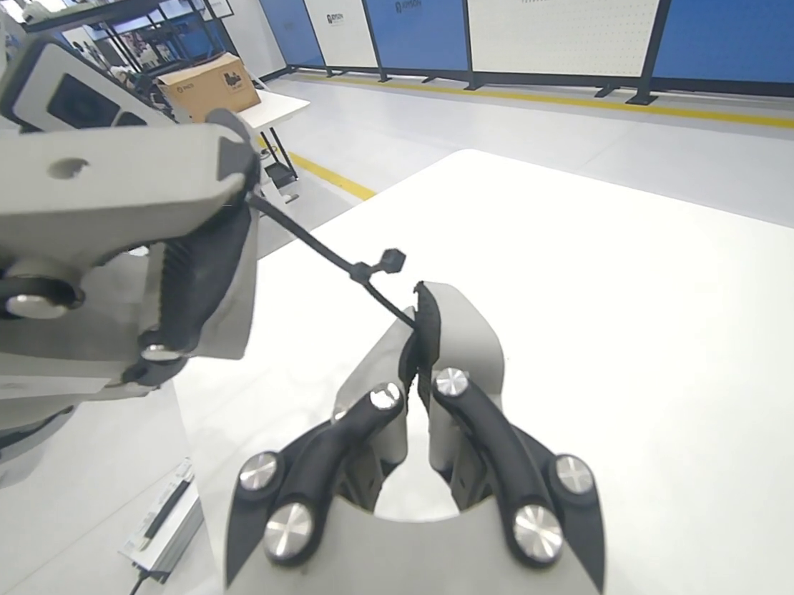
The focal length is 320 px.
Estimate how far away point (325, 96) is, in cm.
332.6
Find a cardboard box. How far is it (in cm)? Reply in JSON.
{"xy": [221, 83], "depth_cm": 132.8}
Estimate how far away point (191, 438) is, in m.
0.305
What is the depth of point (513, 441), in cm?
7.2
